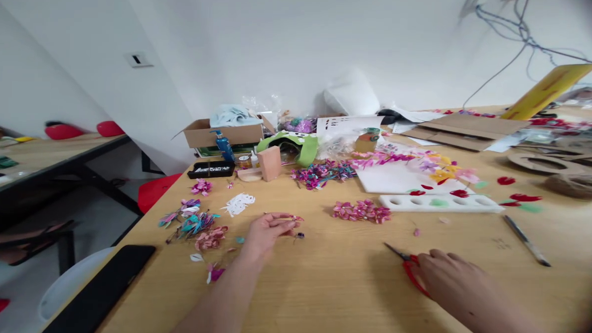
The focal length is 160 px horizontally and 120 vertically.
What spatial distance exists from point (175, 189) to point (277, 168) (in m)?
0.381

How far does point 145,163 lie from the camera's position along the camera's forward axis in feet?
3.981

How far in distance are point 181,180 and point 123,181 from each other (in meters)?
2.020

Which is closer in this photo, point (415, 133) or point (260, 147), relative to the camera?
point (260, 147)

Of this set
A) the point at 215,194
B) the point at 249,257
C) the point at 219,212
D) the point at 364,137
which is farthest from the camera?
the point at 364,137

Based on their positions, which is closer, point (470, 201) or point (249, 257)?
point (249, 257)

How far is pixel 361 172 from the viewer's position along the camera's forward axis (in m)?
0.567

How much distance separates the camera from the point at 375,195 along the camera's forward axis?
0.489 metres

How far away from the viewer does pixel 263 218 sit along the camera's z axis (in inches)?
12.79

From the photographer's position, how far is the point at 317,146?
23.65 inches

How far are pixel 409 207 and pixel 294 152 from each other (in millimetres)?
448

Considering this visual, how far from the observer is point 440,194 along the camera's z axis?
47.2cm

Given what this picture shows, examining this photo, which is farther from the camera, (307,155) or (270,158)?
(307,155)

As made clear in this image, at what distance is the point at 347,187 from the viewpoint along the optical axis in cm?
52.0

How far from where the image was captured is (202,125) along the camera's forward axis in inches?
28.03

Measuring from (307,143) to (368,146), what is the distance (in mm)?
244

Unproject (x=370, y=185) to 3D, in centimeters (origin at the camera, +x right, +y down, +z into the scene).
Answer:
(22.1, 7.6, 50.5)

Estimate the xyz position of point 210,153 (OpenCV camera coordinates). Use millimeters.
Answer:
(-414, -83, 704)

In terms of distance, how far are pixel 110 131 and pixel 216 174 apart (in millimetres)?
1127

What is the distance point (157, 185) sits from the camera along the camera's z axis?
0.937 meters

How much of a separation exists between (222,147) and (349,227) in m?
0.560

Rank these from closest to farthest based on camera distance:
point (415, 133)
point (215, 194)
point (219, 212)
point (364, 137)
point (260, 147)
1. point (219, 212)
2. point (215, 194)
3. point (260, 147)
4. point (364, 137)
5. point (415, 133)

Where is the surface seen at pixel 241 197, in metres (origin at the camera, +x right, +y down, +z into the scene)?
(-0.171, 0.129, 0.470)
